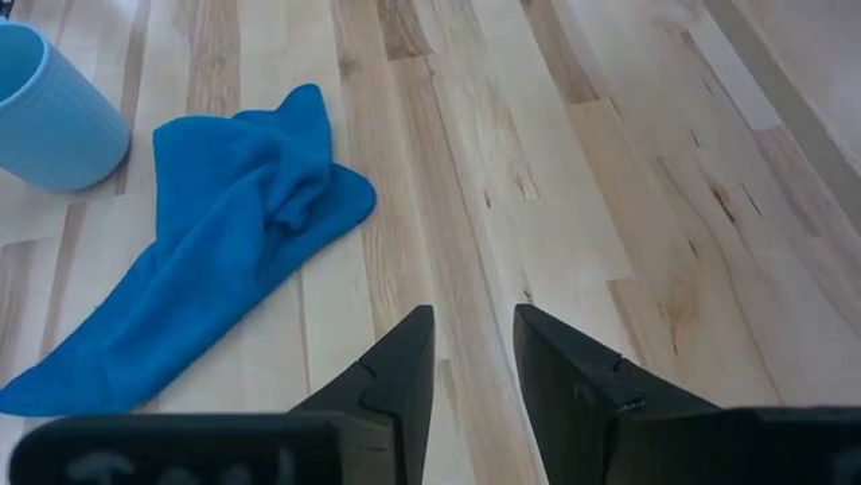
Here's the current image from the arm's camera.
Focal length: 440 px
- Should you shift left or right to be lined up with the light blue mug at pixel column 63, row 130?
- left
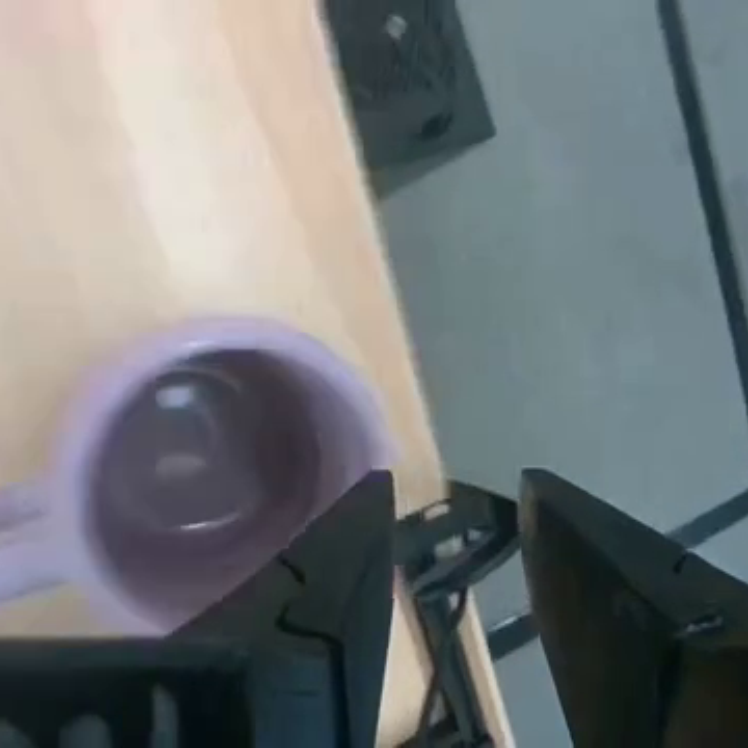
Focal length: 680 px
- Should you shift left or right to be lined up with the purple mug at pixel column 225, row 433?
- left
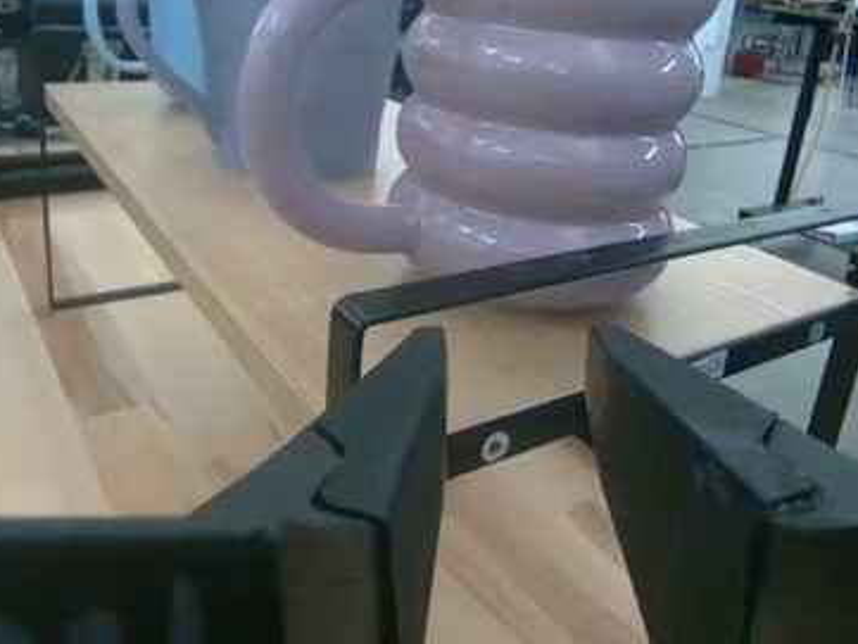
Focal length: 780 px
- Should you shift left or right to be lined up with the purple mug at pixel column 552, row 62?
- right
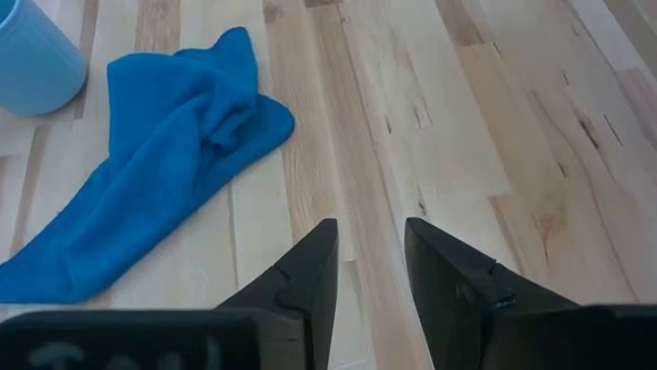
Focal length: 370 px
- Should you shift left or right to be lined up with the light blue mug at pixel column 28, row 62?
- left
